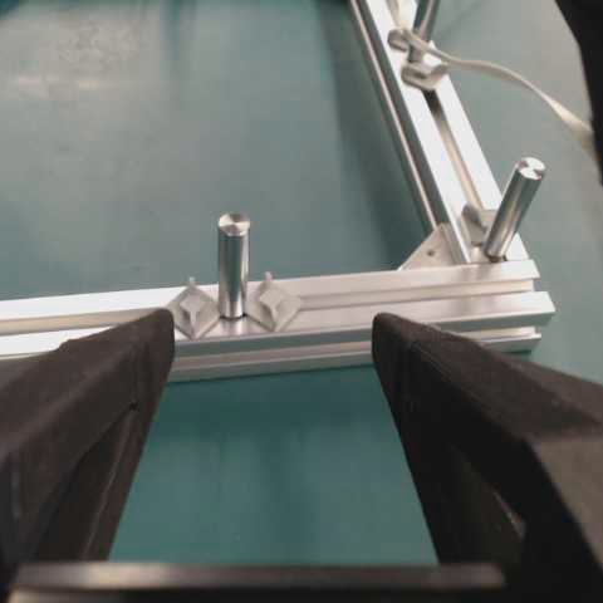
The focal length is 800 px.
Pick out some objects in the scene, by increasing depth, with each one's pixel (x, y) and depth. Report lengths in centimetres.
silver metal peg: [234, 229]; 29.5 cm
silver metal peg: [529, 172]; 32.0 cm
white plastic clip: [194, 312]; 33.0 cm
white plastic clip: [270, 305]; 33.4 cm

